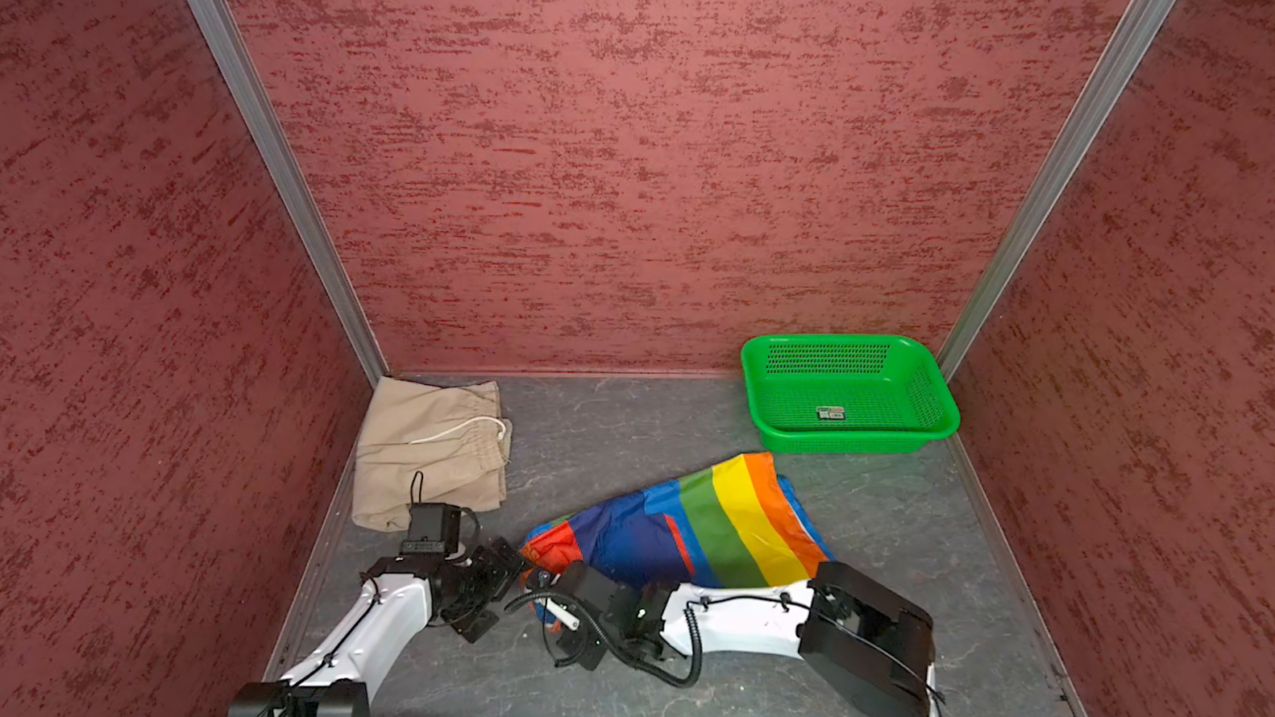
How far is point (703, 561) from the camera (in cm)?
95.3
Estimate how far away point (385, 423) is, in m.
1.109
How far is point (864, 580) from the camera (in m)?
0.524
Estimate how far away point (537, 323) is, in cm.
117.0
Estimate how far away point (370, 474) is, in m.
1.050
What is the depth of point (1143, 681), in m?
0.774
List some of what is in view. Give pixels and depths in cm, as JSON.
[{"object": "green plastic basket", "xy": [880, 395], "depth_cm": 121.2}]
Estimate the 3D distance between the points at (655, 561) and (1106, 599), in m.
0.651
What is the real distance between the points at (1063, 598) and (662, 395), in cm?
76.5
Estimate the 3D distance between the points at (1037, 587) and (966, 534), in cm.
13.6
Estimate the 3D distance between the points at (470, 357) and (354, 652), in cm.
82.9
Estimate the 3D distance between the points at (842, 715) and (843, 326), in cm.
72.0
